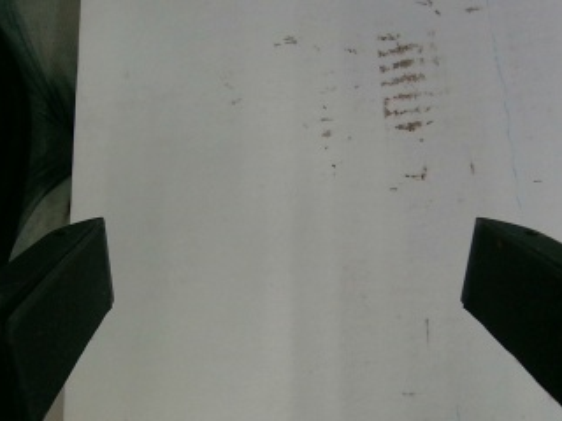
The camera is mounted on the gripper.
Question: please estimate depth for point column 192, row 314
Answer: 24.8 centimeters

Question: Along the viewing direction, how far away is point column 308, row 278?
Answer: 24.9 centimeters

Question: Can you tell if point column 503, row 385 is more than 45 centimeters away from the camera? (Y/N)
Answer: N

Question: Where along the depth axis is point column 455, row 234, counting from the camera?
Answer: 25.0 centimeters

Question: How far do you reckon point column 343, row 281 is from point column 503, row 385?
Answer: 10.9 centimeters

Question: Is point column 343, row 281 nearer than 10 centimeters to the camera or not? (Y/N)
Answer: N

